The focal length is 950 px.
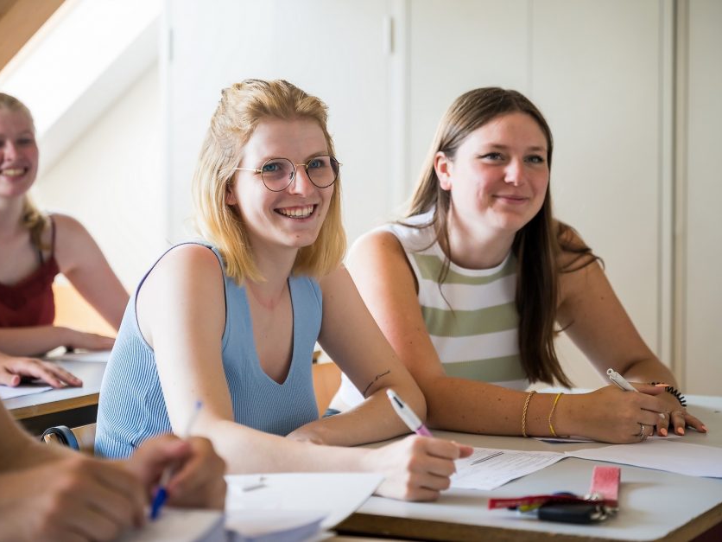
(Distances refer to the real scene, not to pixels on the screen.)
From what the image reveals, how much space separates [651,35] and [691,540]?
8.72 feet

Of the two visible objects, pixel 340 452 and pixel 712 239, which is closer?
pixel 340 452

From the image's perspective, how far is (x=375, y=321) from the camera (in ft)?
6.55

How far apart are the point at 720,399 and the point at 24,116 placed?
2158 mm

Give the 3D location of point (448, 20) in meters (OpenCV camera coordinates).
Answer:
(0.35, -1.01, 3.83)

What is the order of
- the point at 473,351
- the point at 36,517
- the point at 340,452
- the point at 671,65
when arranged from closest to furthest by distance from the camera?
the point at 36,517, the point at 340,452, the point at 473,351, the point at 671,65

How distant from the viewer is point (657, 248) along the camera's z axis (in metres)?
3.52

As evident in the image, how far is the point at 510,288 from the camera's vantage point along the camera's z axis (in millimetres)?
2319

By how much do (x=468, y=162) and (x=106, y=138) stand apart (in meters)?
3.52

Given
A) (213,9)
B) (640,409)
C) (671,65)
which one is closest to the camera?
(640,409)

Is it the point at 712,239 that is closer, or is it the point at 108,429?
the point at 108,429

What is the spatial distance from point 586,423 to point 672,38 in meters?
2.18

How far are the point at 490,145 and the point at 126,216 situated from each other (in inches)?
138

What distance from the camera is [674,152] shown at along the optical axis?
3.47 m

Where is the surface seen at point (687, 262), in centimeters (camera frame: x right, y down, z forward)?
(120, -3, 349)

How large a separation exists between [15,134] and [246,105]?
1474 millimetres

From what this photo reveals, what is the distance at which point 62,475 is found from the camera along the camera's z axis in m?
0.81

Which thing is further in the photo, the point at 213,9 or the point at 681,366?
the point at 213,9

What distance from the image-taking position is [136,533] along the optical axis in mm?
840

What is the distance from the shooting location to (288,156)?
1.71 metres

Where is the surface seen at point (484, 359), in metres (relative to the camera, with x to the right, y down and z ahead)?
(0.29, 0.21, 2.25)

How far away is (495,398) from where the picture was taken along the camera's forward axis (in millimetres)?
1810

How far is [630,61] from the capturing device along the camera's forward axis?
3511mm
